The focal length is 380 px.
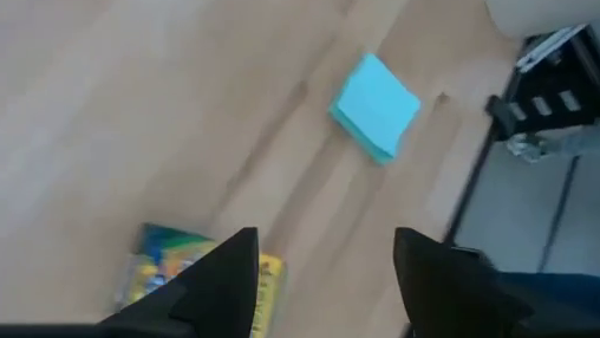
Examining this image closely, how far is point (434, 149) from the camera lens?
41.9 centimetres

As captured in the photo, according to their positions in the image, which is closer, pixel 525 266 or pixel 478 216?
pixel 478 216

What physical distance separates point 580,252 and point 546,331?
2.968 meters

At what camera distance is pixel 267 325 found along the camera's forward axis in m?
0.268

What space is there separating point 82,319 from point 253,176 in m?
0.149

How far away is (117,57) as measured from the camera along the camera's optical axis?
25.5cm

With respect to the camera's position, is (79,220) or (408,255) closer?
(408,255)

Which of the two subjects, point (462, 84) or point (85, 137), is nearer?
point (85, 137)

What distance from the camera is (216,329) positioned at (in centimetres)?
6.8

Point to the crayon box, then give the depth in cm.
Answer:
(267, 298), 27.0 cm

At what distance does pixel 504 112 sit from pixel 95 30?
458mm

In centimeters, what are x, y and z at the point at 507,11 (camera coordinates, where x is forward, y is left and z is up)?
(47.9, -25.6, 19.5)

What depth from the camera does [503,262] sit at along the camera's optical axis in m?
1.953

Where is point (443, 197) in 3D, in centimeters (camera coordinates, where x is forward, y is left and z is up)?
(42.0, -15.7, -3.2)

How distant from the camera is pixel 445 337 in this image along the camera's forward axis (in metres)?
0.078

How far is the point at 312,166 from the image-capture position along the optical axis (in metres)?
0.332

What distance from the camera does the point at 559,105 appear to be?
2.168 ft

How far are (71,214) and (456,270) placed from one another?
23.4cm
